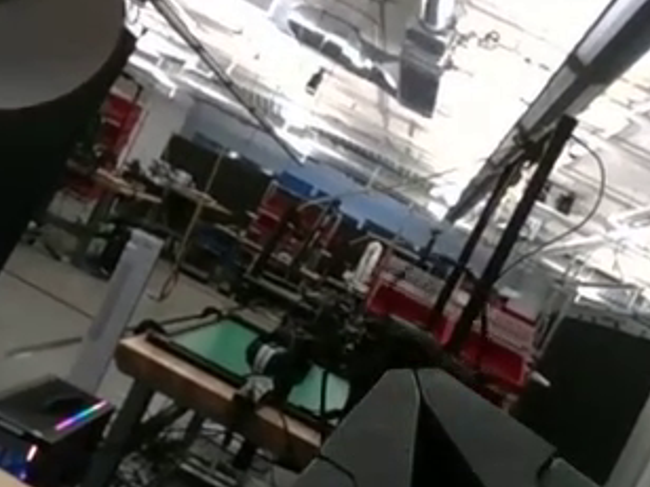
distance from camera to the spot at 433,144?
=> About 17.7 ft
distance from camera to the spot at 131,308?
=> About 11.3 ft
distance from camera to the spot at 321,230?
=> About 17.7 ft
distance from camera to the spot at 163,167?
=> About 18.7 ft
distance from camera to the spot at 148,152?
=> About 18.9 ft
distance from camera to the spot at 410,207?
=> About 17.7 ft
